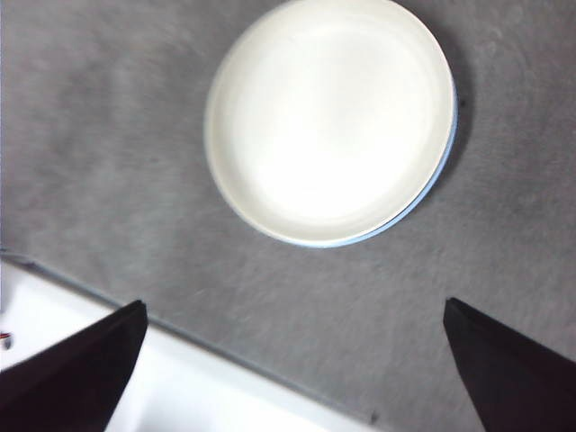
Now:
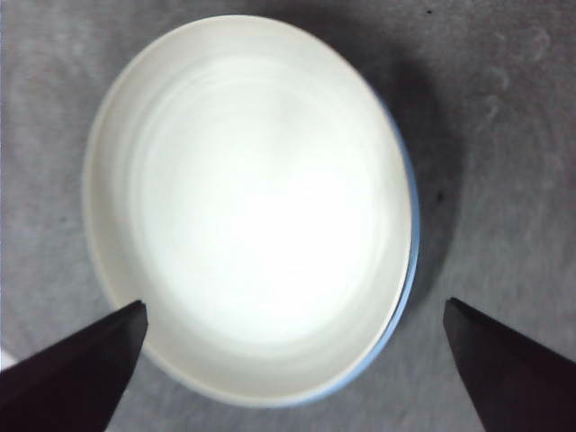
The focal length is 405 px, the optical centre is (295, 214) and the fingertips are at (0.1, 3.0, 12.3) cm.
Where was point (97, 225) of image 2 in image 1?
[214, 136]
